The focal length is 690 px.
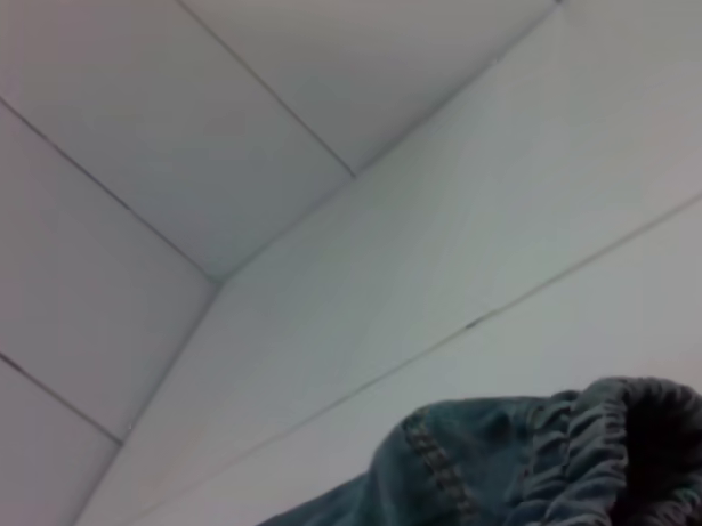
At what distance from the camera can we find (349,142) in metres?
0.97

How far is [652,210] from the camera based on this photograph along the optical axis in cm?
40.3

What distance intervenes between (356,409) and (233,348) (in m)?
0.46

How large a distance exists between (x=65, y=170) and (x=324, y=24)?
21.00 inches

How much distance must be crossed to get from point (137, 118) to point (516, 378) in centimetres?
82.8

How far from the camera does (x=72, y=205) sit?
1131 millimetres

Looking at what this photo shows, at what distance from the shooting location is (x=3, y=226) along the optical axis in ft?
3.41

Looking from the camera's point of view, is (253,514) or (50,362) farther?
(50,362)

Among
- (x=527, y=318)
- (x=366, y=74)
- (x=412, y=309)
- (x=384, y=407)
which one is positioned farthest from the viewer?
(x=366, y=74)

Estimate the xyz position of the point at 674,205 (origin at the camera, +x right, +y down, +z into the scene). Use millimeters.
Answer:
(181, -32, 389)

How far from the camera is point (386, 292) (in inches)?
25.35

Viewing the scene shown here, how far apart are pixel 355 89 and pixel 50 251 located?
1.759 ft

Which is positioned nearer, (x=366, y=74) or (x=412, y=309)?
(x=412, y=309)

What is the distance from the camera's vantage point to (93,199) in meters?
1.16

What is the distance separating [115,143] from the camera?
1091 mm

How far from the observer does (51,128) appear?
43.46 inches

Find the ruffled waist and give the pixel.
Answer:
(579,448)

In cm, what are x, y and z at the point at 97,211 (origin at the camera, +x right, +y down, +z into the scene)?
(-42.0, -8.5, 115.8)
